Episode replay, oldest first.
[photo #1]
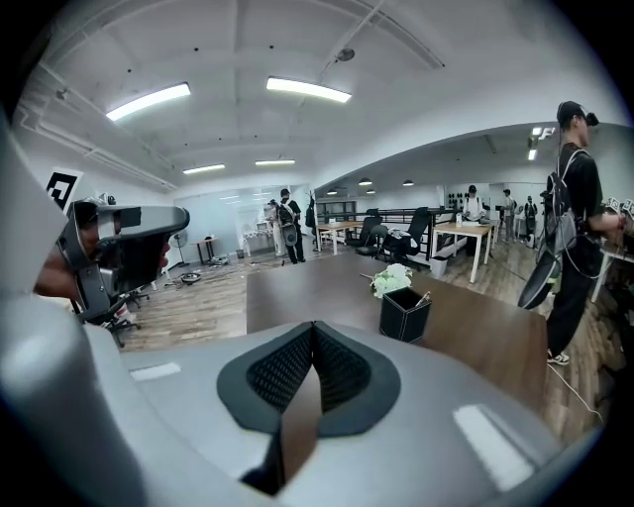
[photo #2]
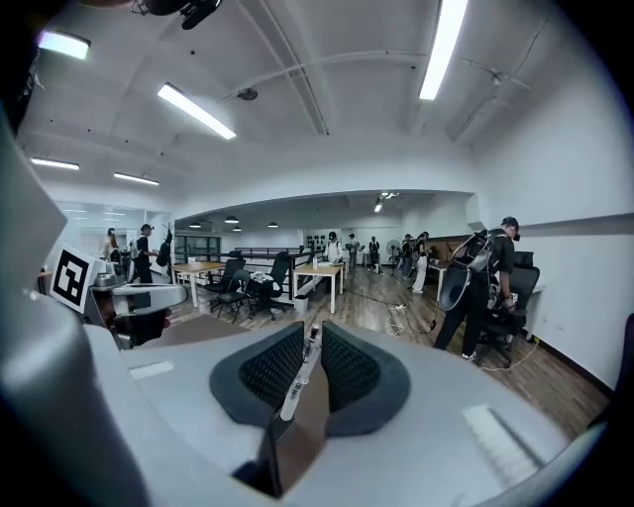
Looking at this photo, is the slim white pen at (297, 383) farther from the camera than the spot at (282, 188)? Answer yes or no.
no
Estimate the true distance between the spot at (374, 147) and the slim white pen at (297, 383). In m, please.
3.02 m
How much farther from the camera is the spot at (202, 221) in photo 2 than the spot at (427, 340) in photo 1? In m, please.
4.48 m
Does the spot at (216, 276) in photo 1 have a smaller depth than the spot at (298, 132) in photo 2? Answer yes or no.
no
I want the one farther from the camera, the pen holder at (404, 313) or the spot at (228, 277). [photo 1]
the spot at (228, 277)
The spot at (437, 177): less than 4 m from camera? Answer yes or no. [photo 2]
yes
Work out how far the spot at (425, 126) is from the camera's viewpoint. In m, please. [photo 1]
1.63 m
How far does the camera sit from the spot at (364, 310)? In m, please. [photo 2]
2.45 m
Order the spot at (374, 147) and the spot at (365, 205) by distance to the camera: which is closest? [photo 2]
the spot at (374, 147)
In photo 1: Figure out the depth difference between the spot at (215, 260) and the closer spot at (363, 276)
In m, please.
3.19 m
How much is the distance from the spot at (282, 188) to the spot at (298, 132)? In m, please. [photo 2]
1.19 m
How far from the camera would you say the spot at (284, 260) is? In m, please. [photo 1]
3.75 m
